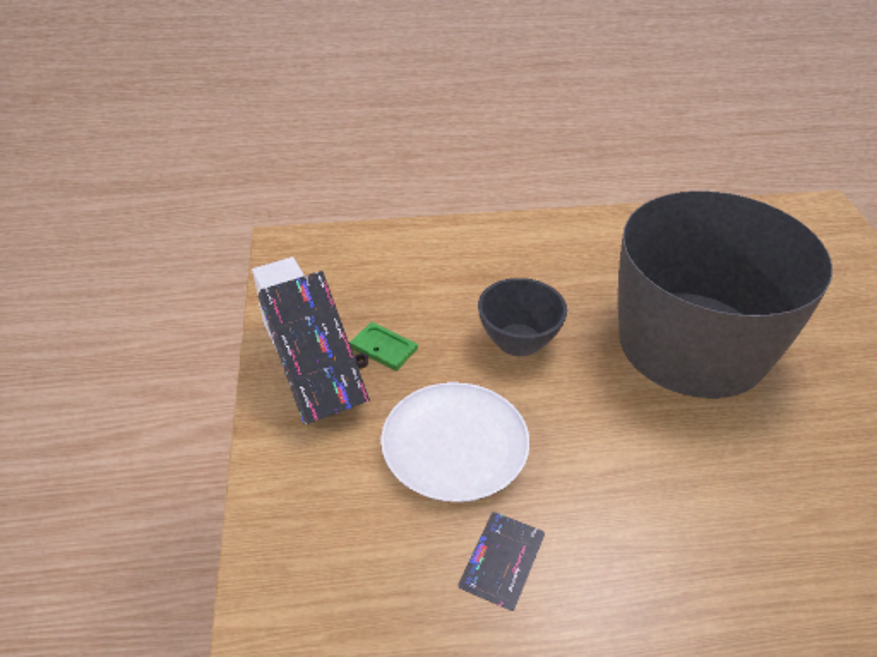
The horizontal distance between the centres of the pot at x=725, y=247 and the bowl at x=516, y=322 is 21cm.
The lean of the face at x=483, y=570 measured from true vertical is 90°.
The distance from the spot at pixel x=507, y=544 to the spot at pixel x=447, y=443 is 13cm.
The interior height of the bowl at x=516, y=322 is 5cm.
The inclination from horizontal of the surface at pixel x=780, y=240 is 85°.
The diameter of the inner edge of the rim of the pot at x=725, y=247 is 21cm.
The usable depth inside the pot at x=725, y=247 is 14cm.
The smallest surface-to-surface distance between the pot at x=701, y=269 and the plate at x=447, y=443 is 15cm.
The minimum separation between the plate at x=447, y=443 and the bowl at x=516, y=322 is 6cm.
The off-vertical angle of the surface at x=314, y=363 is 50°.
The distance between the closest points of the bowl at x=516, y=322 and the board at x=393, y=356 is 8cm.
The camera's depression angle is 44°.
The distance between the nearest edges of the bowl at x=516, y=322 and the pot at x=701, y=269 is 6cm.
